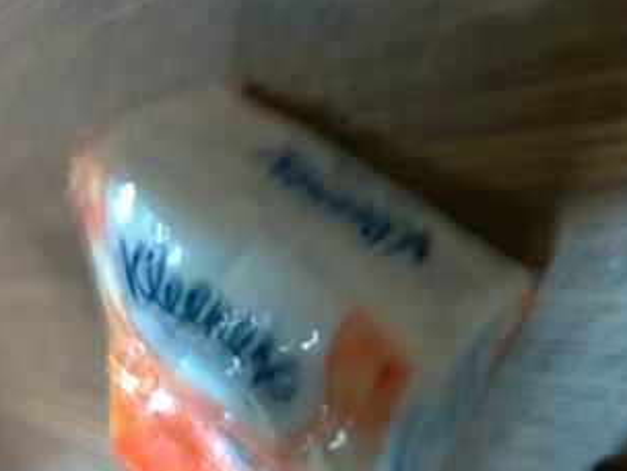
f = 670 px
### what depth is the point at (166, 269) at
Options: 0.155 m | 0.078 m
0.078 m

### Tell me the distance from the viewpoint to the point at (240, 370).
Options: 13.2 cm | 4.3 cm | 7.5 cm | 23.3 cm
7.5 cm

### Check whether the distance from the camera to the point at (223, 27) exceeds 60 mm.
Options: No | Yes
Yes

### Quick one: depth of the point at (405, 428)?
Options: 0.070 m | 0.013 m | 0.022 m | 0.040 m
0.070 m

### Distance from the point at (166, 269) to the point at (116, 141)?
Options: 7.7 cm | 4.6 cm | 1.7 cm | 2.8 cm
1.7 cm

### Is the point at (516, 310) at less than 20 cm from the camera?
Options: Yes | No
Yes

